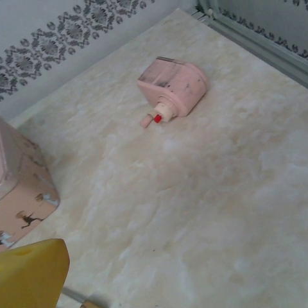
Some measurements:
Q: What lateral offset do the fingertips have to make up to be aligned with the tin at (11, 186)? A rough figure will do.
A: Left by 212mm
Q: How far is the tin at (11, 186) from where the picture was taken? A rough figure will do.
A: Approximately 295mm
